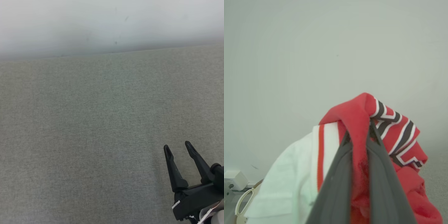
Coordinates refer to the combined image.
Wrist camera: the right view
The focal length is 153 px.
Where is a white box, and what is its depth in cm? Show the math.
Pixel: (234, 179)
Opposite edges: (227, 170), (243, 188)
Size in the image = √((243 - 227)² + (188 - 170)²) = 24 px
Actual size ≈ 10.2 cm
Depth = focal length × actual size / size in the image = 153 × 10.2 / 24 = 65.0 cm
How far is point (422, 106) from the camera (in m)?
0.424
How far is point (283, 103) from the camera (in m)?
0.466
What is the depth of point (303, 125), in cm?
49.1
